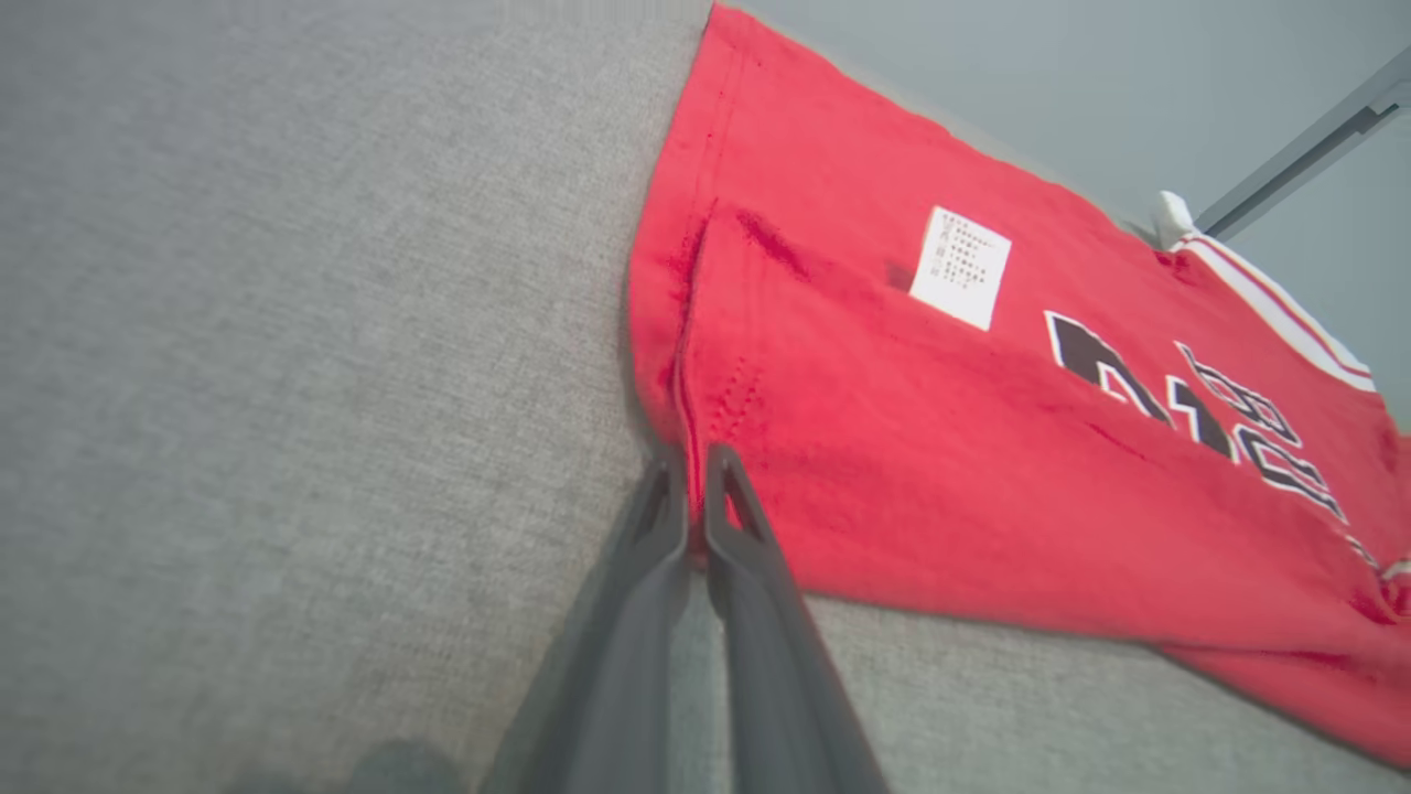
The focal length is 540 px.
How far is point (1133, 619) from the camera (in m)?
0.12
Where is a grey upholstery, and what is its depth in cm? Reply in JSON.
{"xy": [325, 183], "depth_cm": 12.1}
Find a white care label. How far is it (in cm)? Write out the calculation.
Position in the image: (962, 249)
Edges: (948, 313), (973, 221)
Size in the image = sqrt((973 - 948)^2 + (313 - 221)^2) = 95 px
Real size ≈ 2.9 cm
Distance = focal length * real size / size in the image = 540 * 2.9 / 95 = 16.5 cm
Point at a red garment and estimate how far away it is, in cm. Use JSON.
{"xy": [982, 492], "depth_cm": 12.3}
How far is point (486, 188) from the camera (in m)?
0.14
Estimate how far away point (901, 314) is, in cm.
14.6
